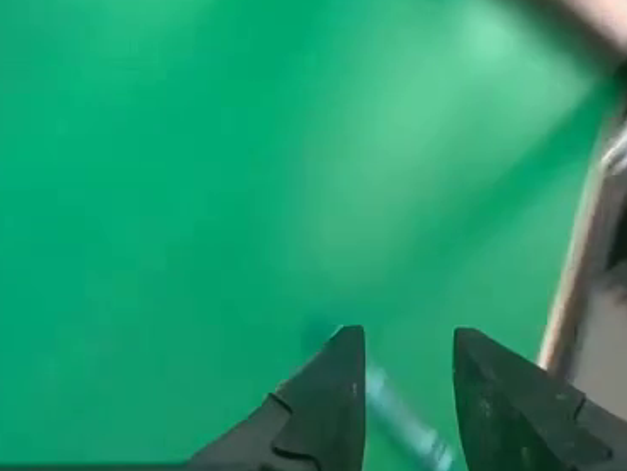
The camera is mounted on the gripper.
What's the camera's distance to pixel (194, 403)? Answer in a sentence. It's roughly 22.5 cm from the lens.
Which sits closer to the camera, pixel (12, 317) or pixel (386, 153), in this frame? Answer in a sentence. That's pixel (12, 317).
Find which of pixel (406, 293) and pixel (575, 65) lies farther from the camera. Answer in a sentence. That's pixel (575, 65).
